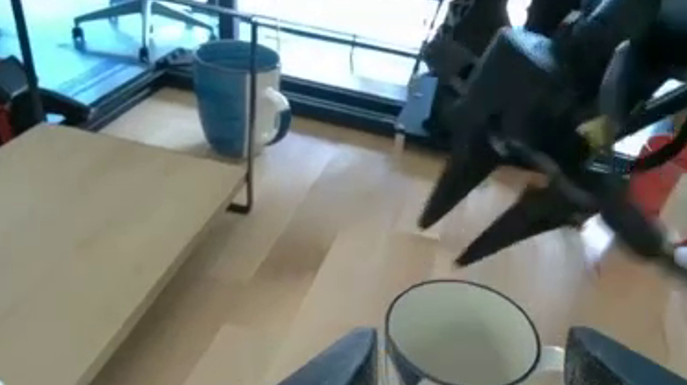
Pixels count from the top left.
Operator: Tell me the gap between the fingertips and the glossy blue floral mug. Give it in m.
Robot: 0.221m
